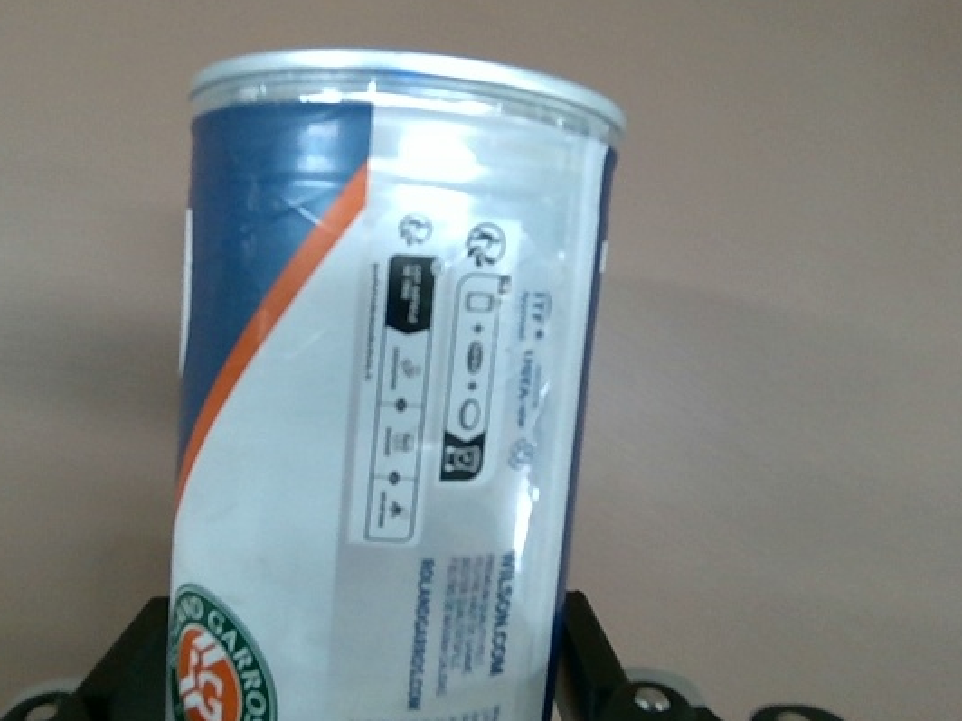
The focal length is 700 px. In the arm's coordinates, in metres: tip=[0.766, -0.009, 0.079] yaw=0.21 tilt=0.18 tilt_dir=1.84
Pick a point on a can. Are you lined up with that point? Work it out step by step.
Can: pixel (395, 411)
Going straight down, the gripper lands at: (368, 613)
Offset right in the image ≈ 0.009 m
Offset up in the image ≈ 0.048 m
Image right, in the arm's axes = (cos(yaw), sin(yaw)) = (cos(0.21), sin(0.21)) = (0.978, 0.208)
Image up, in the arm's axes = (-sin(yaw), cos(yaw)) = (-0.208, 0.978)
Move = offset right * image right + offset up * image up = 0.009 * (0.978, 0.208) + 0.048 * (-0.208, 0.978) = (-0.001, 0.049) m
New position = tip + move = (0.766, -0.009) + (-0.001, 0.049) = (0.765, 0.040) m
Length of the move = sqrt((-0.001)^2 + 0.049^2) = 0.049 m
Lined up (within 0.02 m)? 0.049 >= 0.02, so no
